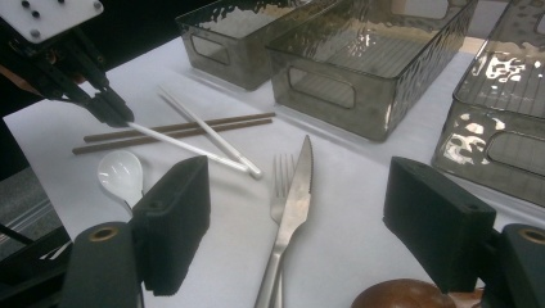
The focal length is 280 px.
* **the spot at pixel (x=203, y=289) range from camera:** 20.9cm.
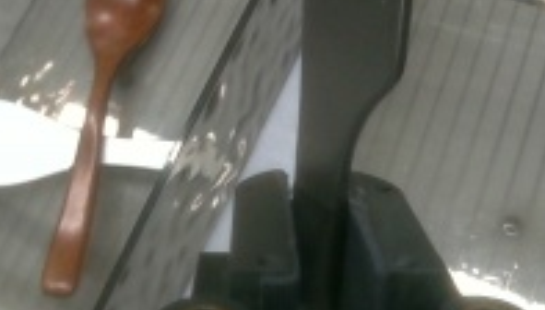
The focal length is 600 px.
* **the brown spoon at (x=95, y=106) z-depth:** 27.4cm.
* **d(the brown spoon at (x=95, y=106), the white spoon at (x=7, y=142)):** 4.7cm.
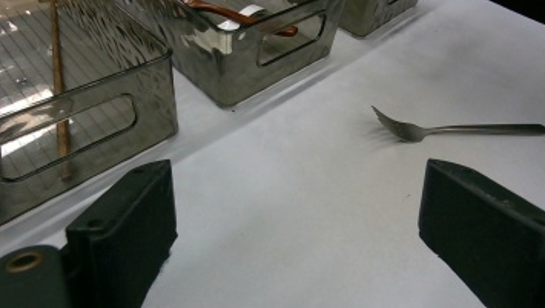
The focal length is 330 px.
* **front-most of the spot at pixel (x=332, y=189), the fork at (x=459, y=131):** The spot at pixel (x=332, y=189).
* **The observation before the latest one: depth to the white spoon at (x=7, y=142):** 27.9cm.
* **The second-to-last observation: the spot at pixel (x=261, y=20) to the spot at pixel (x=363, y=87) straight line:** 15.7cm.
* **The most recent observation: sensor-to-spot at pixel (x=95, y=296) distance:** 6.5cm.
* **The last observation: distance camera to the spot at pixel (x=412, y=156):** 28.5cm.
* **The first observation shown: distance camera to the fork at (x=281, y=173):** 28.0cm.
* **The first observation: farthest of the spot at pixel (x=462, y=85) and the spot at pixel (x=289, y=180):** The spot at pixel (x=289, y=180).
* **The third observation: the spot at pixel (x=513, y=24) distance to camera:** 47.0cm.
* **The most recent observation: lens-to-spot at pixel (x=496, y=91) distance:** 36.0cm.
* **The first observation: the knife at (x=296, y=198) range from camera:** 23.6cm.
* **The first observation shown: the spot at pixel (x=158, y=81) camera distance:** 45.2cm.
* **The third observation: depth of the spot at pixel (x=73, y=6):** 32.8cm.
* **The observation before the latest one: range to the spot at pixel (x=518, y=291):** 24.2cm.
